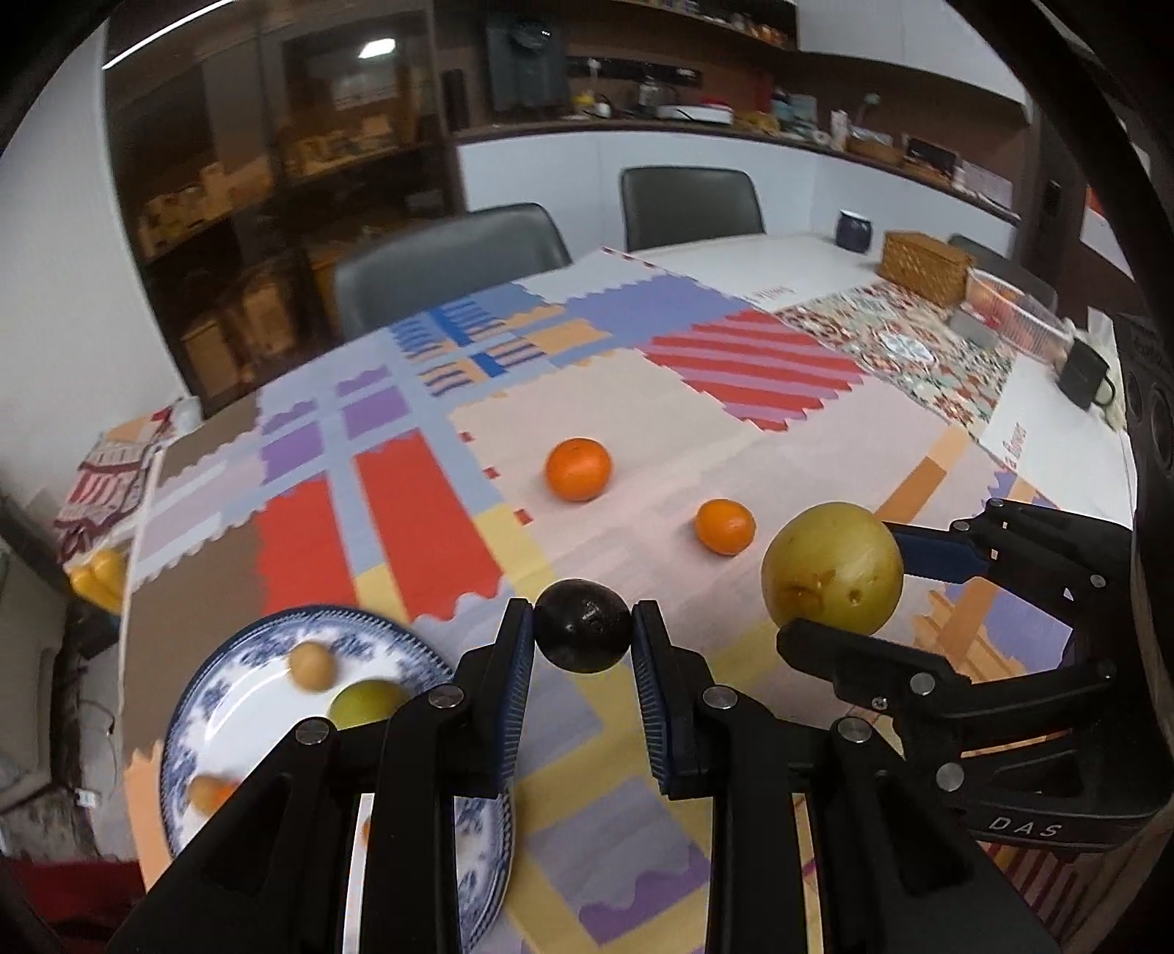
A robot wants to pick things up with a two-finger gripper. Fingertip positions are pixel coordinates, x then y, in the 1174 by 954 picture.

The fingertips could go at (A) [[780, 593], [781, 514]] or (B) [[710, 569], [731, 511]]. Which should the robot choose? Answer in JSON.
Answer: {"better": "B", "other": "misses"}

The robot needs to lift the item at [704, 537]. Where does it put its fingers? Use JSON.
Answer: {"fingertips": [[677, 560], [759, 515]]}

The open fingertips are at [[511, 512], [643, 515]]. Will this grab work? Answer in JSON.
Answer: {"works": false, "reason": "slips"}

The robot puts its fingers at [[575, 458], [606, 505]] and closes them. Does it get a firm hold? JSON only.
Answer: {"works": true}

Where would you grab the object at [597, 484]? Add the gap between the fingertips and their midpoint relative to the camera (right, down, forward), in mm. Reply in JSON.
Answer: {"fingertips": [[521, 490], [638, 474]], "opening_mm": 75, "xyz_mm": [-1, -11, 285]}

